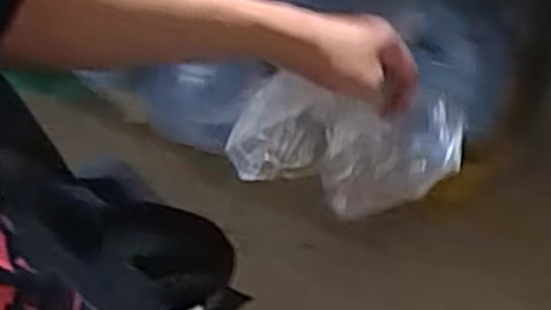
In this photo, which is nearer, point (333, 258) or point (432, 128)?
point (432, 128)

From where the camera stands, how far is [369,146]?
0.750 meters

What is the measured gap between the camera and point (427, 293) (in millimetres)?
1457

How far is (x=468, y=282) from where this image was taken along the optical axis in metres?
1.438

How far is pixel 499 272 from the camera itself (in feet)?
4.669

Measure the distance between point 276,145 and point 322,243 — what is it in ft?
2.470

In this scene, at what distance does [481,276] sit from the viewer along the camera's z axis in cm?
143.1

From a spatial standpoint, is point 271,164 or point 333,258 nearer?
point 271,164

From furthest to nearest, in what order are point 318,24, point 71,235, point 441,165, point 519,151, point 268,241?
point 268,241 → point 519,151 → point 441,165 → point 318,24 → point 71,235

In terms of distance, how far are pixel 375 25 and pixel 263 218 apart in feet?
2.864

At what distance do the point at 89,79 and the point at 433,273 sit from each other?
0.651m

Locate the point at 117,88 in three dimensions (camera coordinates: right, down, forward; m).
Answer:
(-0.224, -0.094, 1.243)

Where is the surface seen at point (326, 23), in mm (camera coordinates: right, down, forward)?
(39, -101, 657)

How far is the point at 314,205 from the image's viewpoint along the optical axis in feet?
4.889

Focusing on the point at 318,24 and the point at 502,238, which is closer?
the point at 318,24

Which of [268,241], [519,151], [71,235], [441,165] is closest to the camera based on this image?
[71,235]

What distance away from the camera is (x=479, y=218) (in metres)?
1.437

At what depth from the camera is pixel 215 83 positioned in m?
1.135

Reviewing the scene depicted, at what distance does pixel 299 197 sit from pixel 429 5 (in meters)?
0.505

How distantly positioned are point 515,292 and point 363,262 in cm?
26.2

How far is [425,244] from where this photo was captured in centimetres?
146.5

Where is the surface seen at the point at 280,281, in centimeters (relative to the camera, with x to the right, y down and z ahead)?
(0.9, 22.1, 150.9)

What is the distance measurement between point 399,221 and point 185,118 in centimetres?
46.2
